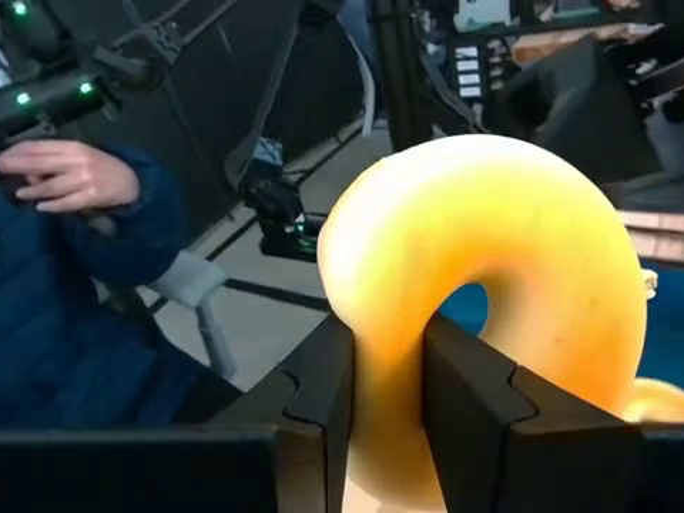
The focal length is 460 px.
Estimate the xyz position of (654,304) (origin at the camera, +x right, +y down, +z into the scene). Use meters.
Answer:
(0.281, 0.043, 0.409)

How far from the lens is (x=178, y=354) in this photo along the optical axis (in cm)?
83.7

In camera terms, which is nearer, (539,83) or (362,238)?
(362,238)

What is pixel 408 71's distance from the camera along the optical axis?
1.472ft

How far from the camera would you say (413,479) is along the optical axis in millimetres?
91

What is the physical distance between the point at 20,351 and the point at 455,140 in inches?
28.90

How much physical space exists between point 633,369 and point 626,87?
0.122 meters

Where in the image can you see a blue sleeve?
(137,235)

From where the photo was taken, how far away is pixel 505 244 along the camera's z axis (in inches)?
3.59

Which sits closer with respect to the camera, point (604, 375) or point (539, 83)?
point (604, 375)

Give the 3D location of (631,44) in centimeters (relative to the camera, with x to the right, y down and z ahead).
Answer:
(11.0, -8.0, 17.2)

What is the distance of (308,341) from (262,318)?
76.34 inches

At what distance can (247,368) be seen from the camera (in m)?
1.751

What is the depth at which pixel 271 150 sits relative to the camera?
0.605m

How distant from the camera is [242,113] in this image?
2.686 m

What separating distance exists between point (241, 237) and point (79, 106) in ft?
7.520

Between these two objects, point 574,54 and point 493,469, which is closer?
point 493,469

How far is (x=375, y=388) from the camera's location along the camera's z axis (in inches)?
3.46
